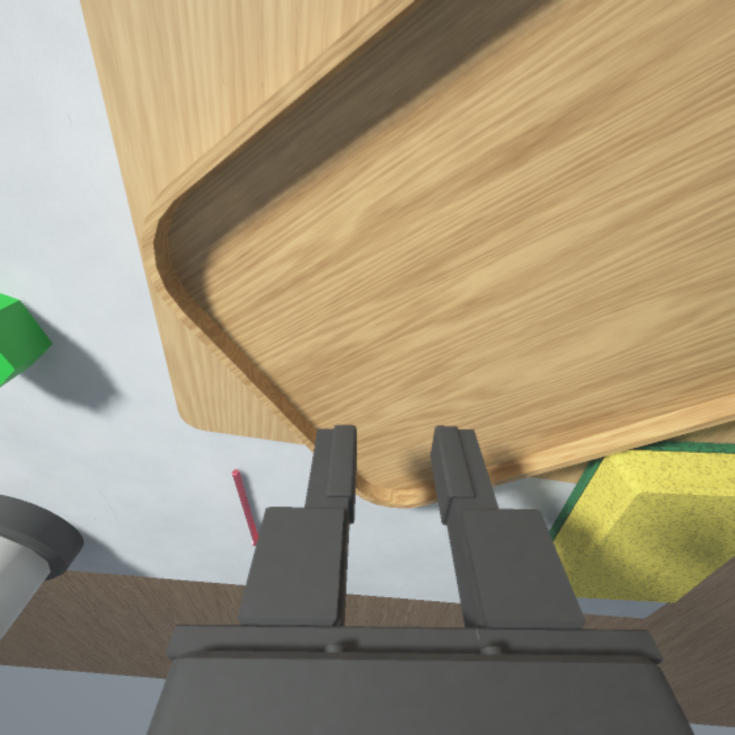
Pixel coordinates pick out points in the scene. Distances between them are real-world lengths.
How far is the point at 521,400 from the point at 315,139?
13.4 cm

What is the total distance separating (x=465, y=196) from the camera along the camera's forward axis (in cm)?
11.1

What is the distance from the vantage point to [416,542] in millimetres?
249

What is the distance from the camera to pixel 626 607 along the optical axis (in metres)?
0.294

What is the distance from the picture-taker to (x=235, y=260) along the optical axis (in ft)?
0.419

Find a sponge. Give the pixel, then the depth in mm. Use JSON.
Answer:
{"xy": [649, 521], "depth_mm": 165}

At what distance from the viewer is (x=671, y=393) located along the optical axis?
0.502 ft

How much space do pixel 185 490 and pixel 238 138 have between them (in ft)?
0.688

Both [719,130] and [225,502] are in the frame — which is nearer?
[719,130]

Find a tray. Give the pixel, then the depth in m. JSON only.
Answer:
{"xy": [475, 235], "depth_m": 0.118}

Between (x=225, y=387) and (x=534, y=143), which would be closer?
(x=534, y=143)

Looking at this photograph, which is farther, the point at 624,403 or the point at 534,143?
the point at 624,403

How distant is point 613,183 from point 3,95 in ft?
0.621

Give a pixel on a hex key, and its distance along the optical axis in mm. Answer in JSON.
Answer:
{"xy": [246, 505], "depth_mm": 225}

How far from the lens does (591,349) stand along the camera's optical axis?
142 millimetres

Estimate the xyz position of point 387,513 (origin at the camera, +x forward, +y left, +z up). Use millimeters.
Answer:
(229, -14, -97)

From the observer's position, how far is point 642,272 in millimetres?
122

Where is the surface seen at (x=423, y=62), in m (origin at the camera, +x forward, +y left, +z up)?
(0.093, -0.015, 0.082)

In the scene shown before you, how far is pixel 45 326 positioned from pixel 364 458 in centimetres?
16.2

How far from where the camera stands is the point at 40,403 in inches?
7.24
